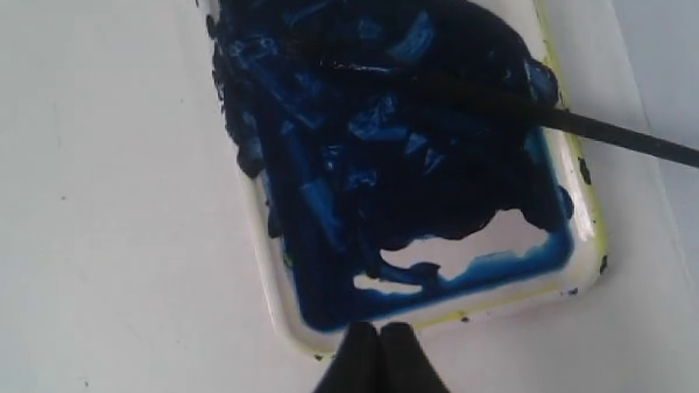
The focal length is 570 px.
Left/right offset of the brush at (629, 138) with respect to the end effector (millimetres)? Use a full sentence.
The side offset from the fingertips to the brush at (629, 138) works out to 147 millimeters to the right.
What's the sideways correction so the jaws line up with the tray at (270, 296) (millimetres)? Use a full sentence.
In the left-right direction, the tray at (270, 296) is displaced from the claw by 57 millimeters to the left.
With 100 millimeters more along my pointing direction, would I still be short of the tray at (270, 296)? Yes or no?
yes
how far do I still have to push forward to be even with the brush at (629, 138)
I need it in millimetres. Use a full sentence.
The along-axis distance from the fingertips to the brush at (629, 138) works out to 226 millimeters.
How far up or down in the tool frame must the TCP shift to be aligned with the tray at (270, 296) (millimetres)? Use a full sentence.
For the arm to point straight at the tray at (270, 296), its up/down shift in the tool frame is 80 millimeters down.
